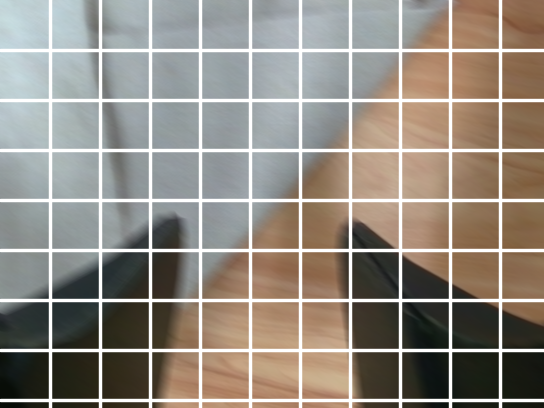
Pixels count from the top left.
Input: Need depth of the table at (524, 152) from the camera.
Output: Roughly 22.5 centimeters.
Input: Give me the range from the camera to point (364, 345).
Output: Roughly 11.4 centimeters.
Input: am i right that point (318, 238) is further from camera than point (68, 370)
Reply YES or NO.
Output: YES.
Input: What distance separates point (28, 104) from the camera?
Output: Roughly 23.3 centimeters.
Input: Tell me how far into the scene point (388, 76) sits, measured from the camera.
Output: Roughly 21.6 centimeters.
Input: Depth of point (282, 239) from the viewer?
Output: Roughly 23.7 centimeters.
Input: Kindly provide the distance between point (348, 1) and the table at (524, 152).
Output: Roughly 10.2 centimeters.
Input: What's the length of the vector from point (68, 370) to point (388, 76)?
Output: Roughly 18.4 centimeters.
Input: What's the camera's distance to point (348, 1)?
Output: Roughly 21.8 centimeters.
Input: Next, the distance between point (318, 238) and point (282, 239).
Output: Roughly 1.6 centimeters.
